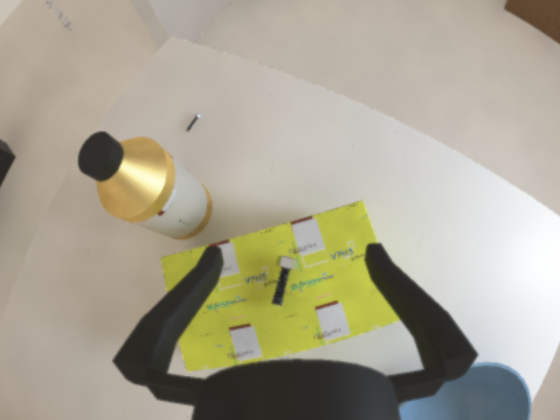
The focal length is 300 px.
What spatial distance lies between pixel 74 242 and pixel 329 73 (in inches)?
42.47

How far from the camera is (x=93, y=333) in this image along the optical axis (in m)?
0.271

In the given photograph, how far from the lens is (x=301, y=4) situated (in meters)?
1.209

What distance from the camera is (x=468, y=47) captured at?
41.17 inches

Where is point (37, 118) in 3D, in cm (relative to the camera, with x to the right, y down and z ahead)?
(-145.1, -51.0, 128.1)

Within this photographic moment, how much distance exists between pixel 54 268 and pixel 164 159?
10.10 inches

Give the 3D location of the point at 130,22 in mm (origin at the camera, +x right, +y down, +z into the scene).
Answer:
(-908, -1107, 1360)

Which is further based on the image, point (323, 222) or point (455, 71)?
point (455, 71)

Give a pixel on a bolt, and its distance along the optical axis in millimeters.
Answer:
[284, 278], 192 millimeters

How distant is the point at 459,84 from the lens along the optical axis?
100.5cm

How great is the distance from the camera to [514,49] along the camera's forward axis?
3.335 feet

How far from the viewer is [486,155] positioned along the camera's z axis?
3.024ft

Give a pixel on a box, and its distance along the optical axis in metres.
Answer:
(310, 297), 0.195 metres

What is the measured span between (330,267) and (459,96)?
1.170m

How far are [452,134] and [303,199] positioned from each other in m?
0.964

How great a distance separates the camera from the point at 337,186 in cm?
27.9

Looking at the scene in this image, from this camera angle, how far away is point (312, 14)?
46.54 inches

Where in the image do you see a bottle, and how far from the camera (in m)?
(145, 185), 0.184 m

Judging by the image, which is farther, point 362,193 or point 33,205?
point 33,205
